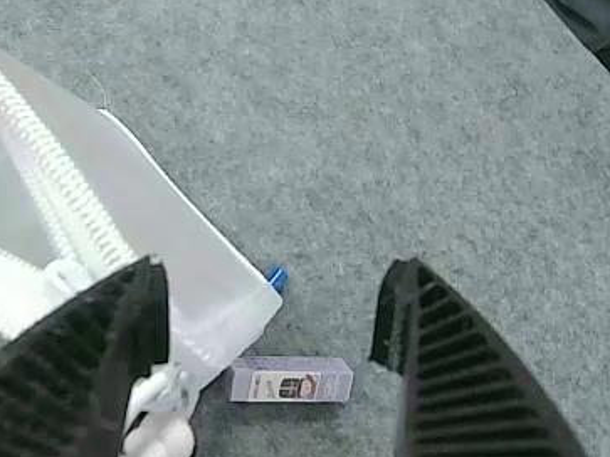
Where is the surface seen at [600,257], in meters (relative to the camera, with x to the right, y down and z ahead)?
(0.168, 0.016, 0.464)

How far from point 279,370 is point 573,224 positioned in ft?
0.682

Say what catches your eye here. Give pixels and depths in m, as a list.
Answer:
- small box (291,382): 0.362 m

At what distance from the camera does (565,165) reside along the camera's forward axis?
0.477 m

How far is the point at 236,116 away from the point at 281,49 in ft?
0.177

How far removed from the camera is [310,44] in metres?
0.438

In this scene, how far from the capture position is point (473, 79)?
0.473 m

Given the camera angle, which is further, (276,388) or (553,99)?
(553,99)

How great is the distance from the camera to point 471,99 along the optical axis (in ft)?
1.534

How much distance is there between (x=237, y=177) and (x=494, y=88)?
0.594ft

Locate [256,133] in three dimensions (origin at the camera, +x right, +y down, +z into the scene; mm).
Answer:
(-26, -51, 408)

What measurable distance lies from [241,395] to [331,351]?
53 mm

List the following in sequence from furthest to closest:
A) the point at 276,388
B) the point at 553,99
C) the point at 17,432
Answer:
the point at 553,99, the point at 276,388, the point at 17,432

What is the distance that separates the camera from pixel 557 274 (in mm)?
449

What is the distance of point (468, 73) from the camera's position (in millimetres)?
474

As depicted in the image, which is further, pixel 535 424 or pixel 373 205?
pixel 373 205

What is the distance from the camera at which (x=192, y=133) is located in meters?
0.393

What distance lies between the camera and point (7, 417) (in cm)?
9.0
